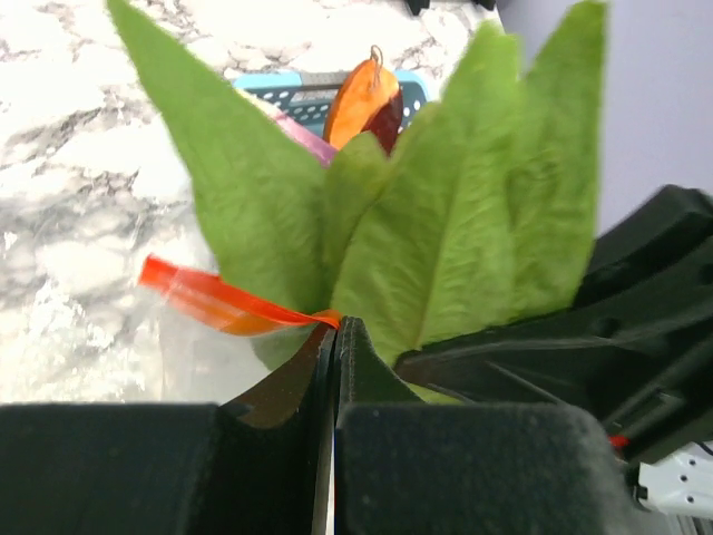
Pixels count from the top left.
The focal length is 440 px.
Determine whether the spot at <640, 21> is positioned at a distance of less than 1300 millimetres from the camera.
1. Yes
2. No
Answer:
1
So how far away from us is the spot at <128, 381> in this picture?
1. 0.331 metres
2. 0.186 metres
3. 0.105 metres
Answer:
1
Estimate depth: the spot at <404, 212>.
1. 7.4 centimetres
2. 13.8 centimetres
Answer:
2
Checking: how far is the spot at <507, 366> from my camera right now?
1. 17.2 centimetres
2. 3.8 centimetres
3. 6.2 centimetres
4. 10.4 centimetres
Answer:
1
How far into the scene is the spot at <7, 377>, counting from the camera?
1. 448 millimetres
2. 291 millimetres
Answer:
2
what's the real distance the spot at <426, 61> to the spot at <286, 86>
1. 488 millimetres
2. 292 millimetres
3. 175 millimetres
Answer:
2
